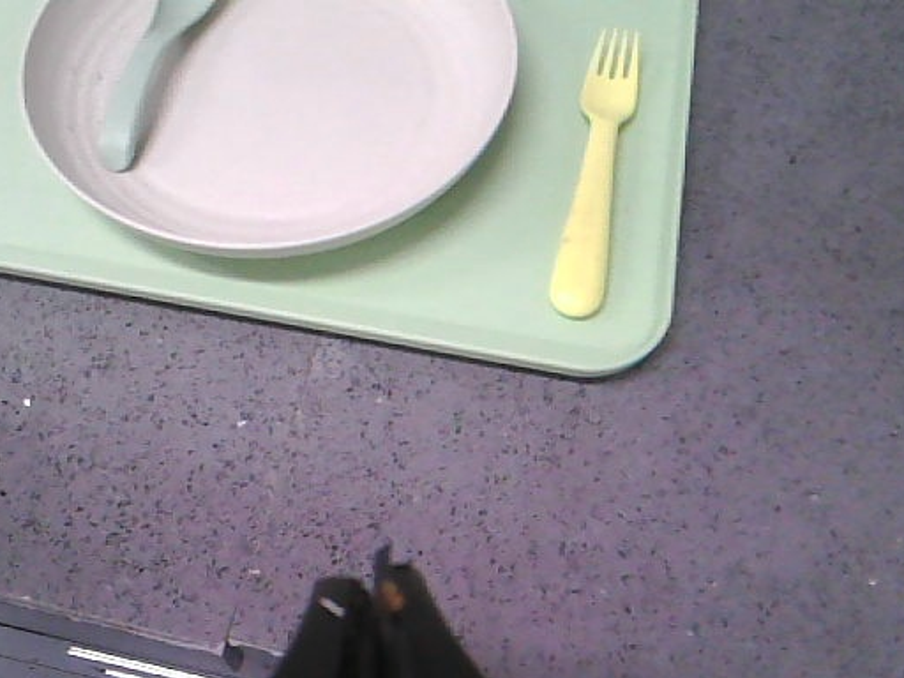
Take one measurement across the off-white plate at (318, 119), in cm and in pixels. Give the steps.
True size ≈ 20.1 cm
Opposite edges: (32, 128), (495, 128)
Size in the image = 495 - 32 = 463 px
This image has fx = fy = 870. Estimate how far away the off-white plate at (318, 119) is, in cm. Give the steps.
Distance from the camera = focal length × true size / size in the image = 870 × 20.1 / 463 = 37.8 cm
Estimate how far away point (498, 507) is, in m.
0.326
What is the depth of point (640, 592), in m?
0.310
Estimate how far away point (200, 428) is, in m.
0.346
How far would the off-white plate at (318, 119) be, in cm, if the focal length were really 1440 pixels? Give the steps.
Distance from the camera = focal length × true size / size in the image = 1440 × 20.1 / 463 = 62.5 cm
